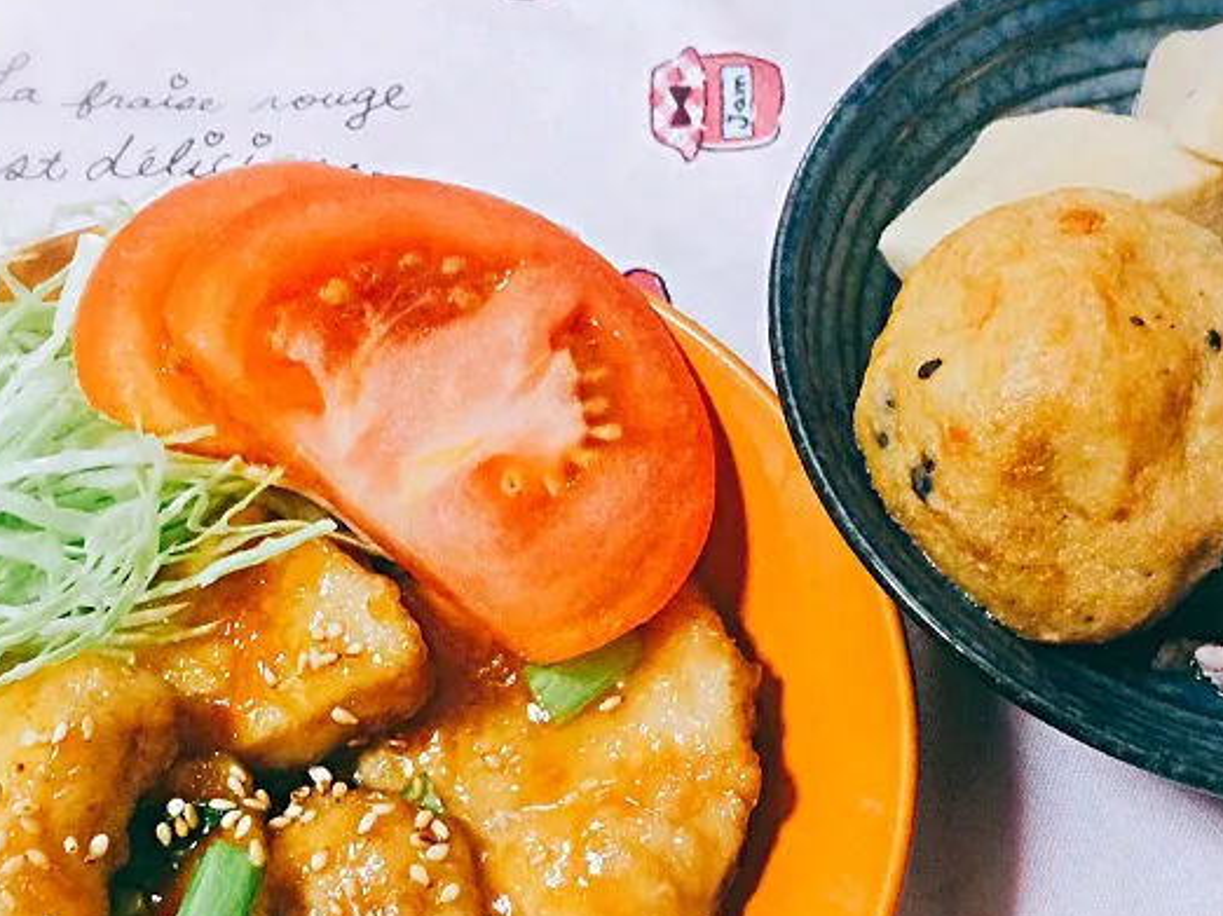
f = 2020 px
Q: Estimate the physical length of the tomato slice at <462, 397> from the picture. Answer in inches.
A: 3.6in
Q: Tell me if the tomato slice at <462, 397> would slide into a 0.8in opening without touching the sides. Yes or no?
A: No
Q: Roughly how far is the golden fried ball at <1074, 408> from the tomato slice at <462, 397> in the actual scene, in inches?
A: 3.3in
